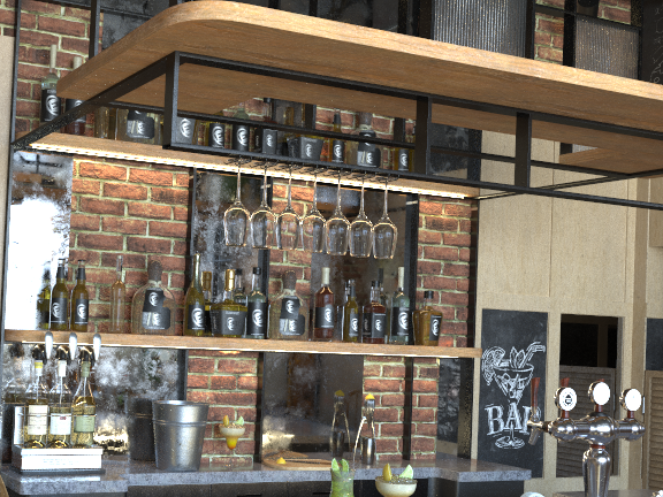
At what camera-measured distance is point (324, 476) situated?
3925 millimetres

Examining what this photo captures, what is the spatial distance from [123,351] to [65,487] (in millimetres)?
671

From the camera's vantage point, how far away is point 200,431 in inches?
144

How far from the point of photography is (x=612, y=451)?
510cm

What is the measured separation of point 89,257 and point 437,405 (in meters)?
1.73

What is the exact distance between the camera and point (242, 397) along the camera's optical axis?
13.2 feet

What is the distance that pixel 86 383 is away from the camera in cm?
350

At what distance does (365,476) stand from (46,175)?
171cm

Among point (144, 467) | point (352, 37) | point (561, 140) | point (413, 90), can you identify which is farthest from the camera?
point (144, 467)

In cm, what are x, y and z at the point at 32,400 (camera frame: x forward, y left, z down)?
(338, 102, 52)

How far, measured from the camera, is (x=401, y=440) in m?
4.43

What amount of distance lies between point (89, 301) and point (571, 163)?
1800mm

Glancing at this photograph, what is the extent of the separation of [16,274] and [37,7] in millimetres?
984

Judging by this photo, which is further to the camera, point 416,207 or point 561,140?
point 416,207

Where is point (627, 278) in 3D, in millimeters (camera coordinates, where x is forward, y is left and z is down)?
(5203, -1418, 154)

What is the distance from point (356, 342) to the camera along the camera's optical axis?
13.7ft

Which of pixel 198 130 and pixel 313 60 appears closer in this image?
pixel 313 60

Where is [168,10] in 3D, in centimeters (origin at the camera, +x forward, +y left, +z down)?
(215, 35, -51)

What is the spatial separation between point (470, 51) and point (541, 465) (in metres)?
2.89

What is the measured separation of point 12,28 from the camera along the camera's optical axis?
3584 mm

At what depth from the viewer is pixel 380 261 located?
4417mm

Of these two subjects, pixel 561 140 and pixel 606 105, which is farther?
pixel 561 140

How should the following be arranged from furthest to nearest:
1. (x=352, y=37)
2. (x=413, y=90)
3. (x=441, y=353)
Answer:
(x=441, y=353), (x=413, y=90), (x=352, y=37)
